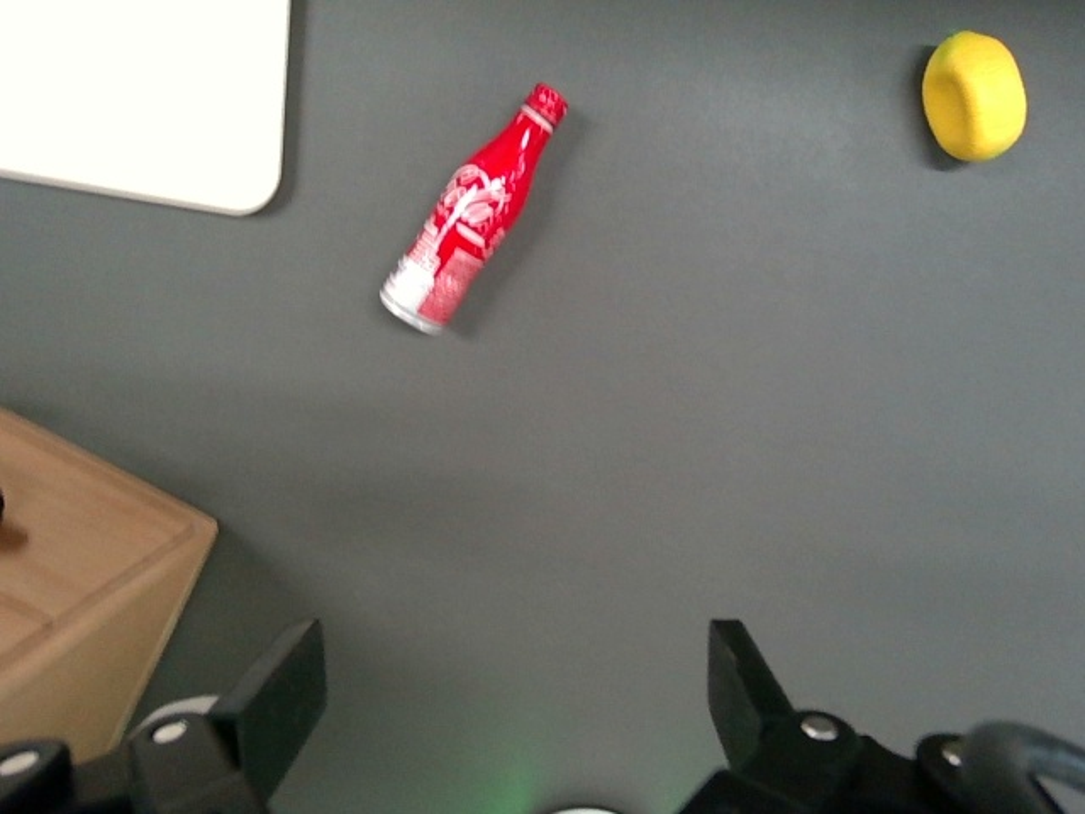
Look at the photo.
how long is the bottle at (480, 204)
Answer: about 18.8 cm
how wide the bottle at (480, 204) is?
Answer: about 5.2 cm
